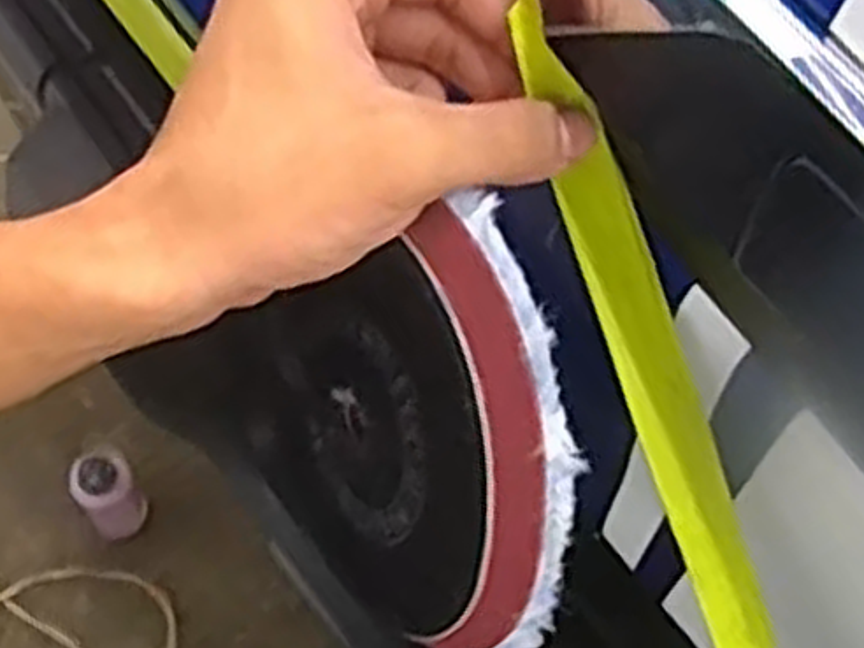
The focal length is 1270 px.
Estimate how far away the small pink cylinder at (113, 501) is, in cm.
139.4
